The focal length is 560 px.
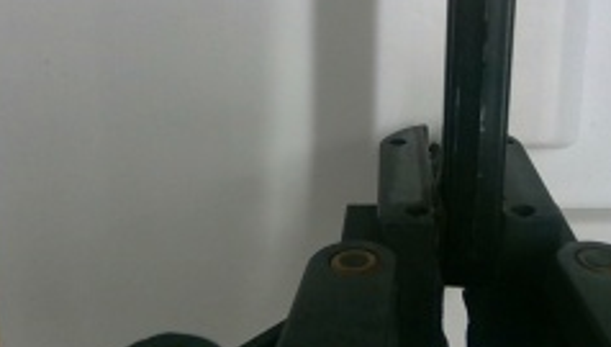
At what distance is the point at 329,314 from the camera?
0.216 ft

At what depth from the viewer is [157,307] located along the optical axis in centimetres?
18.6

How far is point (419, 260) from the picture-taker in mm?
80

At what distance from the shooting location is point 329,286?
0.071 m

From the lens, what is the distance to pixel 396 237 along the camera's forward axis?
0.081 metres

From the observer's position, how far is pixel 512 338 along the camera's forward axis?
8.0cm

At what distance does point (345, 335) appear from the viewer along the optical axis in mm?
62

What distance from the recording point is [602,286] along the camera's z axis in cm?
6.5
